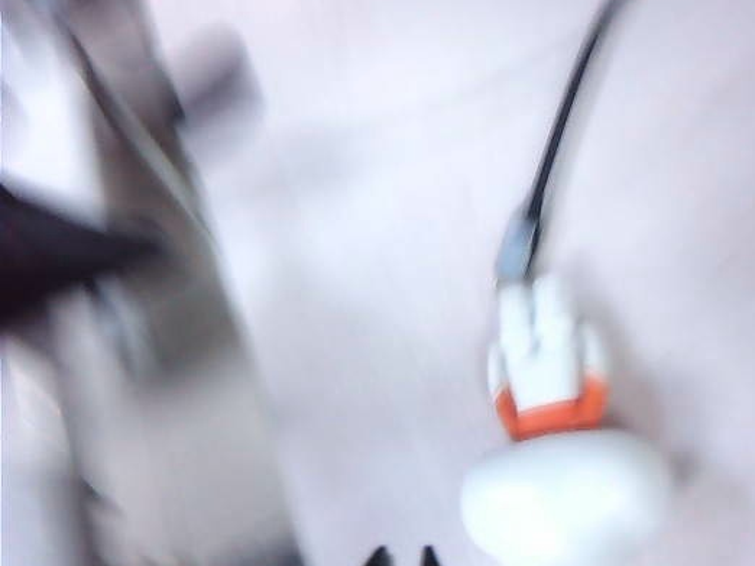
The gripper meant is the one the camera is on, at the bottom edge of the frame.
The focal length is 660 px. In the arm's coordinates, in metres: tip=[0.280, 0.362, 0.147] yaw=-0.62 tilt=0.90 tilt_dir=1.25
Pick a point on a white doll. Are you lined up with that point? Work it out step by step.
White doll: pixel (566, 503)
Where the gripper would land if lowered vertically: (552, 534)
Offset right in the image ≈ 0.004 m
Offset up in the image ≈ 0.008 m
Image right, in the arm's axes = (cos(yaw), sin(yaw)) = (cos(-0.62), sin(-0.62)) = (0.814, -0.581)
Image up, in the arm's axes = (-sin(yaw), cos(yaw)) = (0.581, 0.814)
Move = offset right · image right + offset up · image up = 0.004 · (0.814, -0.581) + 0.008 · (0.581, 0.814) = (0.008, 0.004) m
Goal = tip + move = (0.280, 0.362) + (0.008, 0.004) = (0.288, 0.366) m
Distance to move = √(0.008² + 0.004²) = 0.009 m
Lined up (within 0.02 m)? 0.009 < 0.02, so yes
